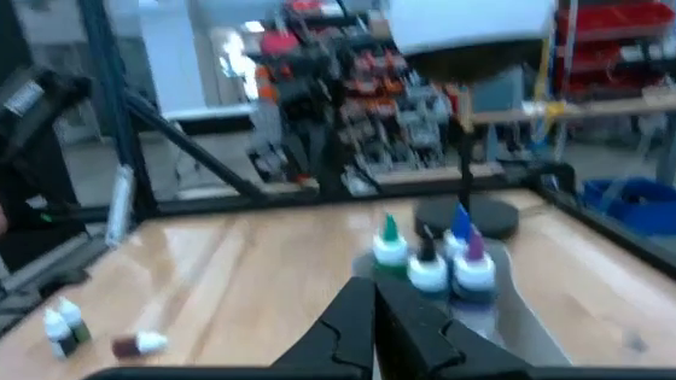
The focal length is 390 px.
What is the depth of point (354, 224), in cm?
63.1
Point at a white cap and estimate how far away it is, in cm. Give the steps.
Location: (151, 342)
Edges: (137, 343), (167, 343)
Apparent size = 167 - 137 = 30 px
Physical size ≈ 2.7 cm
Depth = focal length × physical size / apparent size = 390 × 2.7 / 30 = 35.1 cm
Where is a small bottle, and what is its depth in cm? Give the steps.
Location: (70, 313)
Edges: (60, 297), (87, 340)
Apparent size = √((87 - 60)² + (340 - 297)²) = 51 px
Physical size ≈ 5.2 cm
Depth = focal length × physical size / apparent size = 390 × 5.2 / 51 = 39.8 cm
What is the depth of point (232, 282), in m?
0.49
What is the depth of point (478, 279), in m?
0.28
